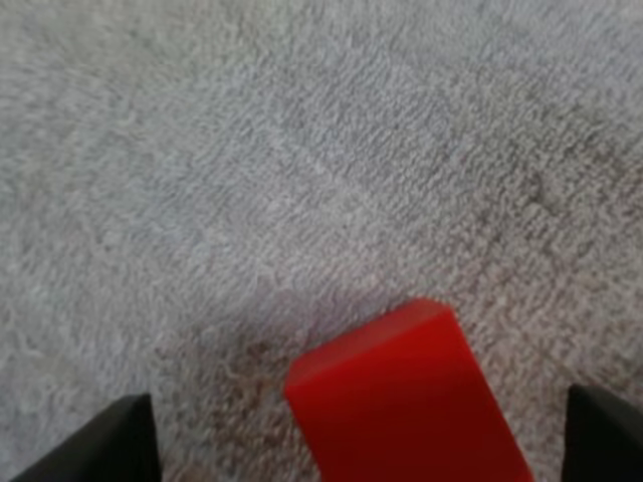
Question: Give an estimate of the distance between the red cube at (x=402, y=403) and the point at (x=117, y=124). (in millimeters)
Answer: About 104 mm apart.

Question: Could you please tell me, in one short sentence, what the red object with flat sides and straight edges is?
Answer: It is a cube-like block.

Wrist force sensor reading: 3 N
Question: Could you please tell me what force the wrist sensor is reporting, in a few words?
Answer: 3 N

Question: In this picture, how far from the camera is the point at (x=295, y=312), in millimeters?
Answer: About 163 mm from the camera.

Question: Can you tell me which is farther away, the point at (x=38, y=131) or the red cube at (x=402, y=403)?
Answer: The point at (x=38, y=131) is the farther one.

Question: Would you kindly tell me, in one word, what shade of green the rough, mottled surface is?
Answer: Grey

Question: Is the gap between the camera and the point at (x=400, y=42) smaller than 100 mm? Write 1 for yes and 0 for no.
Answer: 0

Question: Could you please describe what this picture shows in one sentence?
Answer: A plain red block rests on a rough, mottled grey surface, with dark gripper fingers partly visible at the bottom corners.

